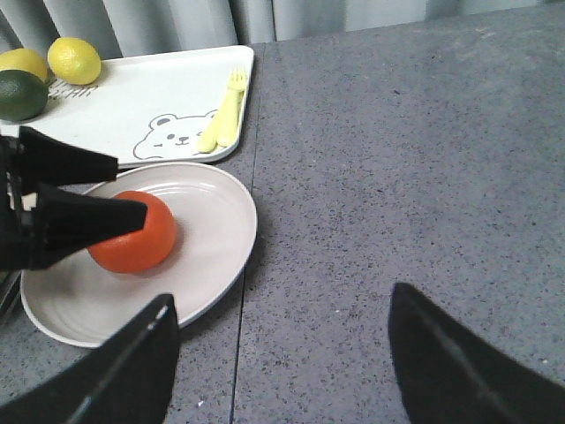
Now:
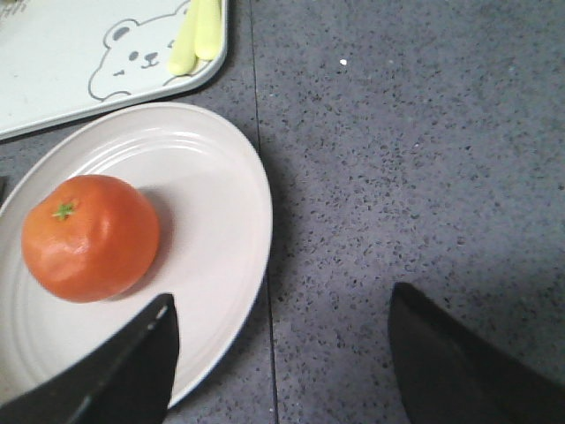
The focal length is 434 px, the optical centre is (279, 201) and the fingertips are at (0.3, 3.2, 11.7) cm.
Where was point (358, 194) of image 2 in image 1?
[312, 235]
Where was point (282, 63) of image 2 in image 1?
[274, 155]
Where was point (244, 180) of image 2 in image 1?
[240, 215]
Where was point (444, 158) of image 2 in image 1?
[367, 221]
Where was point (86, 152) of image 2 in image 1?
[129, 186]
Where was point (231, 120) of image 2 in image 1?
[239, 179]
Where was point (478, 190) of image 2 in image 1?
[385, 240]
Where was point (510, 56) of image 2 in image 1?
[415, 172]
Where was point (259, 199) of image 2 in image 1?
[248, 227]
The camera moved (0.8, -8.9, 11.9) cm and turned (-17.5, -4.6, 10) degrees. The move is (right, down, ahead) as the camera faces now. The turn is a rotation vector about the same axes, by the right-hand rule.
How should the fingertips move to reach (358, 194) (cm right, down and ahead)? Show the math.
Match in image 1: (312, 235)
Lens distortion: small
With the camera's turn undone = (312, 235) rotated by (17.5, 4.6, -10) degrees = (342, 91)
Disparity in y = 91 - 194 = -103 px
Pixels from centre = 91 - 201 = -110 px
Depth = (focal length * move down - pixels from centre * move ahead) / disparity = (434 * (-8.9) - (-110) * 11.9) / (-103) = (-3862.6 - (-1309)) / (-103) = -2553.6 / (-103) = 24.8 cm
Right of the camera = (x - centre x) * depth / focal length = (358 - 279) * 24.8 / 434 = 4.5 cm
Down from the camera = (y - centre y) * depth / focal length = (194 - 201) * 24.8 / 434 = -0.4 cm
Offset = (right, down, depth) - fingertips = (4.5, -0.4, 24.8) - (0.3, 3.2, 11.7) = (4.2, -3.6, 13.1) cm
Between the fingers? no
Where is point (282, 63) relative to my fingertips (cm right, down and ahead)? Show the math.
Match in image 1: (274, 155)
Lens distortion: small
With the camera's turn undone = (274, 155) rotated by (17.5, 4.6, -10) degrees = (289, 11)
Disparity in y = 11 - 63 = -52 px
Pixels from centre = 11 - 201 = -190 px
Depth = (focal length * move down - pixels from centre * move ahead) / disparity = (434 * (-8.9) - (-190) * 11.9) / (-52) = (-3862.6 - (-2261)) / (-52) = -1601.6 / (-52) = 30.8 cm
Right of the camera = (x - centre x) * depth / focal length = (282 - 279) * 30.8 / 434 = 0.2 cm
Down from the camera = (y - centre y) * depth / focal length = (63 - 201) * 30.8 / 434 = -9.8 cm
Offset = (right, down, depth) - fingertips = (0.2, -9.8, 30.8) - (0.3, 3.2, 11.7) = (-0.1, -13.0, 19.1) cm
Between the fingers? no
